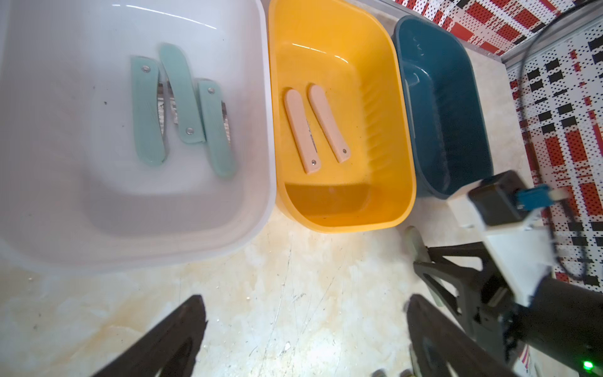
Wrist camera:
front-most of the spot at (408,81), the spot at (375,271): spot at (375,271)
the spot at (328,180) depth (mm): 267
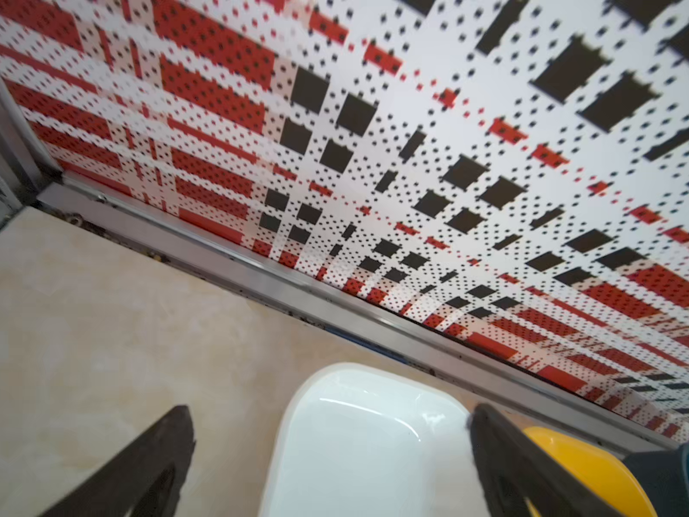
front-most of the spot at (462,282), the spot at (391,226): spot at (391,226)
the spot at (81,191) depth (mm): 259
